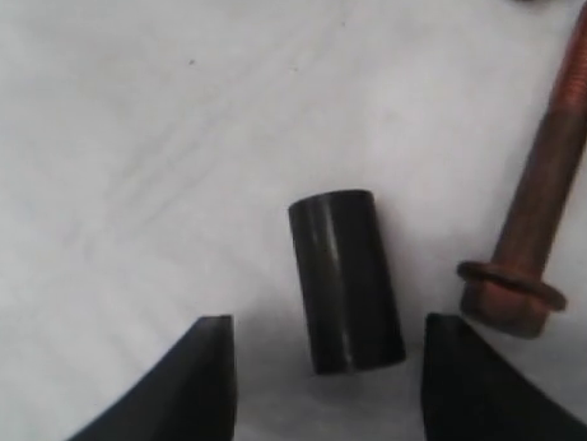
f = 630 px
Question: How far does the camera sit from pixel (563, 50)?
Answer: I'd estimate 5.2 in.

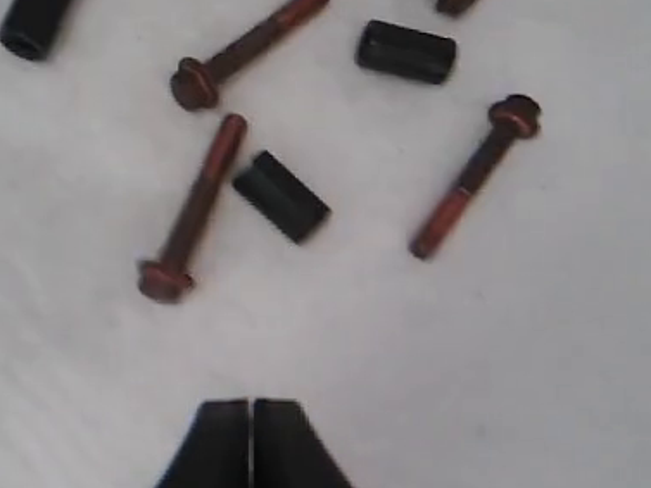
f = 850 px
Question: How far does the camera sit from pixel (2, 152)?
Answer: I'd estimate 10.8 in.

